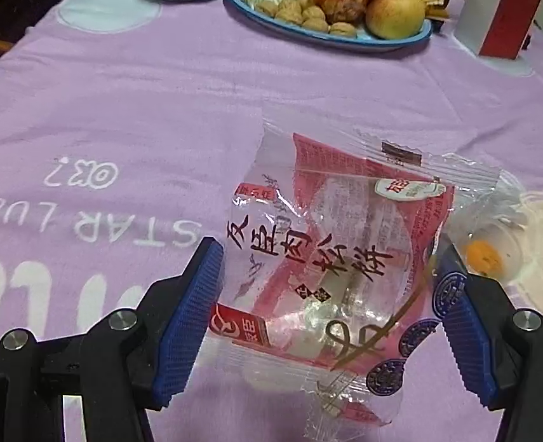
In terms of distance from the camera, does the spot at (x=105, y=181) exceed the spot at (x=21, y=41)? (Y/N)
N

In terms of distance from the camera, does the spot at (x=18, y=131) exceed the spot at (x=280, y=82)? (Y/N)
N

In terms of distance from the camera, does the table @ (x=122, y=118) exceed the spot at (x=110, y=303)? (Y/N)
Y

In terms of distance from the camera, does the spot at (x=275, y=359) exceed the spot at (x=532, y=234)? (Y/N)
N

